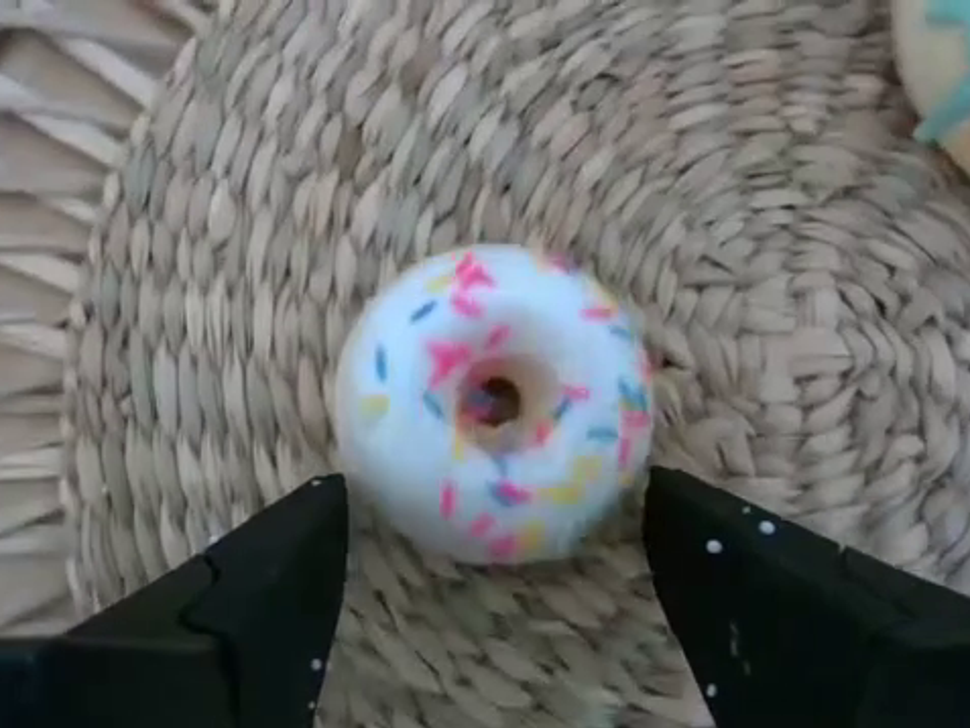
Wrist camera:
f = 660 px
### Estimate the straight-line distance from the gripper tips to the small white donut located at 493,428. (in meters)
0.018 m

